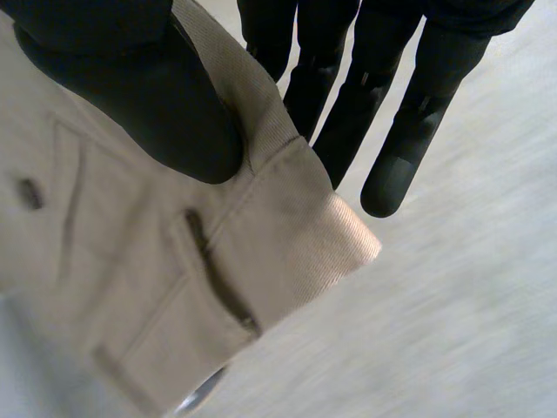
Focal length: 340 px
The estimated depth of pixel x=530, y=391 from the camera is 49 cm.
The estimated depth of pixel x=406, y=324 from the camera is 51 cm.
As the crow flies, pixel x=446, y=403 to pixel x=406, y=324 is 12 cm.
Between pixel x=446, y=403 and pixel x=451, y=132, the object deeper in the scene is pixel x=451, y=132.
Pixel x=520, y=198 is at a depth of 55 cm.
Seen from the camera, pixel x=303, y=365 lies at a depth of 50 cm.
